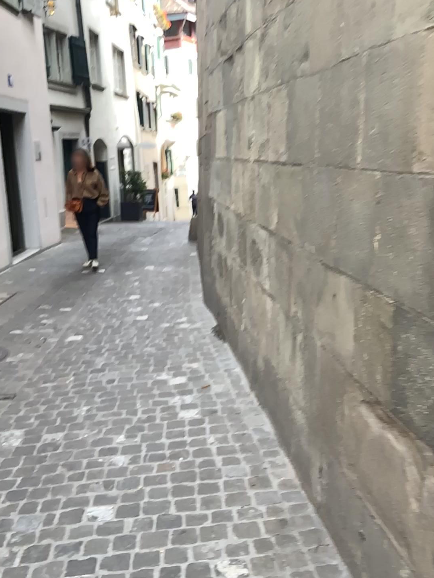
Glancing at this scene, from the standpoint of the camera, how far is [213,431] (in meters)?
3.38

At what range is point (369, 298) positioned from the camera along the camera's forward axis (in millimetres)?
2036

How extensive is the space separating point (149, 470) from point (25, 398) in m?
1.35

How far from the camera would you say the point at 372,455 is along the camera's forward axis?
202 cm

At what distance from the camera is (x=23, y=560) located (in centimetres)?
243

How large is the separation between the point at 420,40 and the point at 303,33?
113 cm

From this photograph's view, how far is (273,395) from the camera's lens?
11.2 feet

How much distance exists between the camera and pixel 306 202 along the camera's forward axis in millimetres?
2639

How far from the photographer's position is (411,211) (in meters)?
1.66

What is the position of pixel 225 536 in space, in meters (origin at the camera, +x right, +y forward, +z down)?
(0.03, 2.48, 0.94)

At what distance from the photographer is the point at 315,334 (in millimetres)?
2615

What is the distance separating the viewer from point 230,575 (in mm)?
2254

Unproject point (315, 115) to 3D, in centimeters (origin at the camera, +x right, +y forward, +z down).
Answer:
(38, 249, -68)

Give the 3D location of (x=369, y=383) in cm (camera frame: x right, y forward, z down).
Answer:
(48, 203, 30)

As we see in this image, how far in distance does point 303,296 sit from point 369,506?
0.96 meters

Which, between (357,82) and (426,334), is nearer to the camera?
(426,334)

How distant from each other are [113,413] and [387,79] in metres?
2.53

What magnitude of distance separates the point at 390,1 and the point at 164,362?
314 centimetres

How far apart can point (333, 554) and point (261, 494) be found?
515mm
